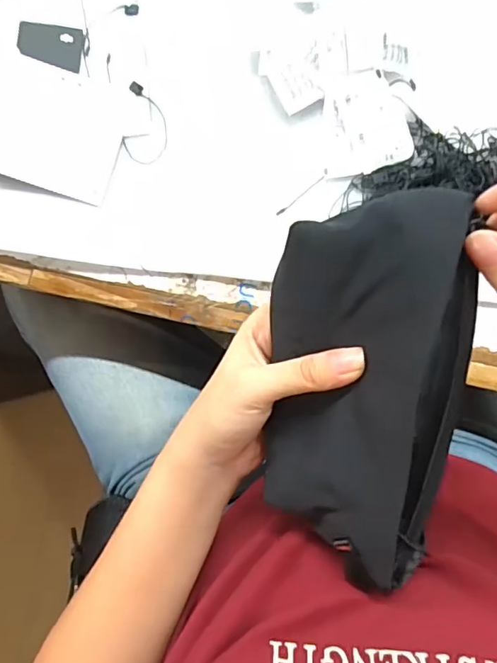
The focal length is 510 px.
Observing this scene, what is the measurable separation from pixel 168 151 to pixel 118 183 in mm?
46

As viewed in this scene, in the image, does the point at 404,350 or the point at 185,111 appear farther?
the point at 185,111

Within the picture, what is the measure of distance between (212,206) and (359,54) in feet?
0.486

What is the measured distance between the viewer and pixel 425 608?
25.7cm

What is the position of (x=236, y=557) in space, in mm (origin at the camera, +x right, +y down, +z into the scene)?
(-7, 134, 303)

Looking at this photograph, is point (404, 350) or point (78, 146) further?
point (78, 146)

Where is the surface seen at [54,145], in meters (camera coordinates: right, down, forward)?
(-0.152, -0.146, 0.391)

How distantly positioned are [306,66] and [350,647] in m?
0.362

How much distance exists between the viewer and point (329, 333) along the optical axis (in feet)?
0.814

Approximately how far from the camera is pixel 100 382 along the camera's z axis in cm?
45.4

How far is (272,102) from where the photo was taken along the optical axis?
1.234 ft

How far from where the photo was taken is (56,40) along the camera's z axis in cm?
39.0

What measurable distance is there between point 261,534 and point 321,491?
0.072m

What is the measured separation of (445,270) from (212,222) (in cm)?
21.8

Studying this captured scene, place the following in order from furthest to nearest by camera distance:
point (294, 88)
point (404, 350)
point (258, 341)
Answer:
point (294, 88)
point (258, 341)
point (404, 350)

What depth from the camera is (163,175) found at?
1.269 ft

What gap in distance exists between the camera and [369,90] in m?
0.360

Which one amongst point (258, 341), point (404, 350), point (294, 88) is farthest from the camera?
point (294, 88)

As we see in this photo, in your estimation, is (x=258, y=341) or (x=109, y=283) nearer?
(x=258, y=341)

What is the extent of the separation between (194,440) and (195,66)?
11.24 inches

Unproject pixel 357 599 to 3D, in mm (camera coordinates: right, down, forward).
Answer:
(56, 138, 263)

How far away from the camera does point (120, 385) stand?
17.77 inches

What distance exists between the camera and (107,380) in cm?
45.3
